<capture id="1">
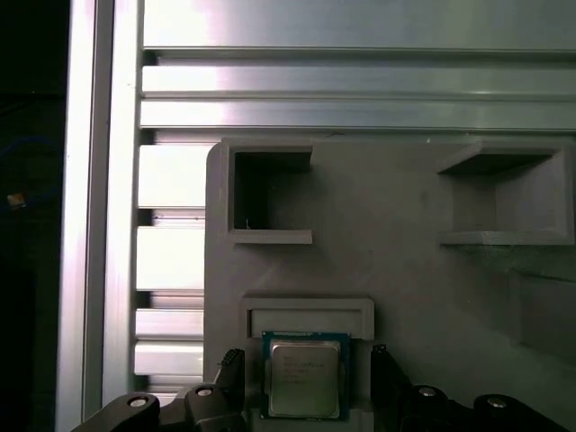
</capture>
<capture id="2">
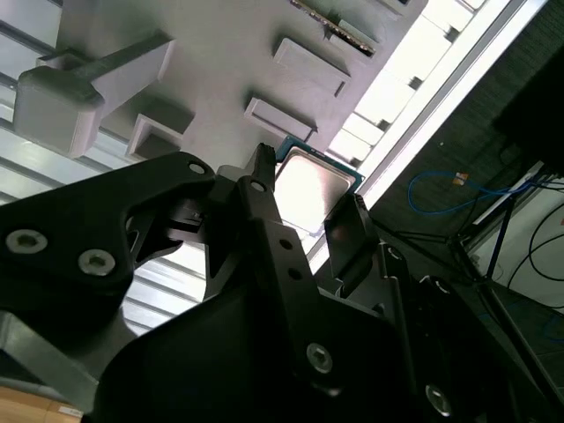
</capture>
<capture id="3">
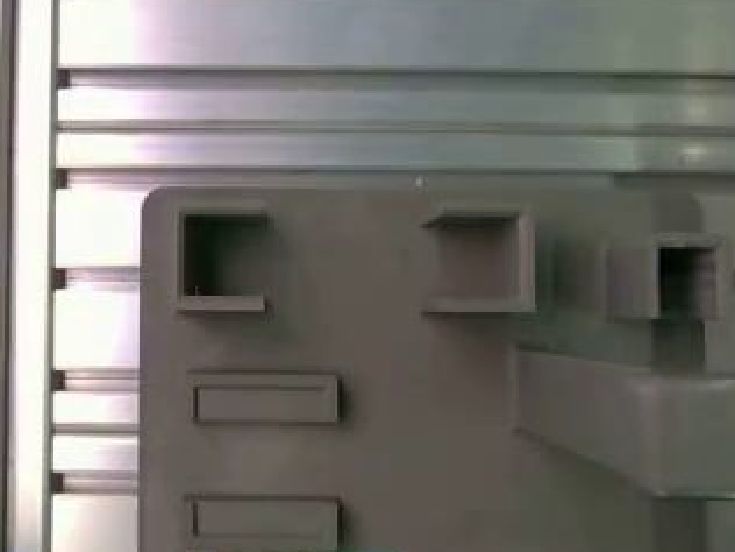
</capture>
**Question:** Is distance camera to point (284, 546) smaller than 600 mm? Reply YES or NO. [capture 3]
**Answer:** YES

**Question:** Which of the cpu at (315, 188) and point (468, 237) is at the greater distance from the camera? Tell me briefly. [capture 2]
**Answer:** Point (468, 237) is the more distant one.

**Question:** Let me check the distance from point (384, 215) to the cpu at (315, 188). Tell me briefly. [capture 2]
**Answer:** The distance is about 1280 mm.

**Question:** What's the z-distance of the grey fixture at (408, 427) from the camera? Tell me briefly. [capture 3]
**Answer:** It's about 359 mm away.

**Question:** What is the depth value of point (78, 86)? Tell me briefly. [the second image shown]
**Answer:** 142 mm, roughly.

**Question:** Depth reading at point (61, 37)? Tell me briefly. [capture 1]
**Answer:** Around 1056 mm.

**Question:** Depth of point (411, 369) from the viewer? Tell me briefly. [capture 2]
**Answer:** 72 mm, roughly.

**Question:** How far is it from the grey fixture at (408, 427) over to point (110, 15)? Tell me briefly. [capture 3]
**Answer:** Just about 200 mm.

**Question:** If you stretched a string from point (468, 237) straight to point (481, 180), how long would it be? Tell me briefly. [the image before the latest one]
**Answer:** Roughly 214 mm in a straight line.

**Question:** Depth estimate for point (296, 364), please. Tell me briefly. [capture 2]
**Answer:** Around 62 mm.

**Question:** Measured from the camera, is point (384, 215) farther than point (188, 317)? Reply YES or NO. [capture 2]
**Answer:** YES

